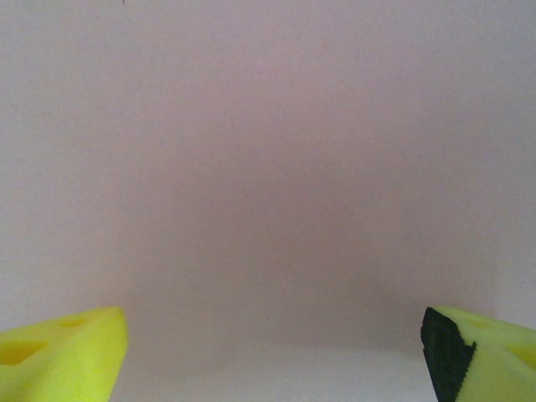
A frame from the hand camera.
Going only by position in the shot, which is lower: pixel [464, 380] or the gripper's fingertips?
Pixel [464, 380] is lower in the shot.

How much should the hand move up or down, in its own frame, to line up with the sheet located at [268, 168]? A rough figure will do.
The up/down move of the end effector in its own frame that lines it up with the sheet located at [268, 168] is 4 centimetres up.

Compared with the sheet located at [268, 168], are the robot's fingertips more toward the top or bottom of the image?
The robot's fingertips are closer to the bottom edge than the sheet located at [268, 168].

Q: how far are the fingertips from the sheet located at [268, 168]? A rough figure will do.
Right now, the sheet located at [268, 168] is 4 centimetres from the gripper tips.

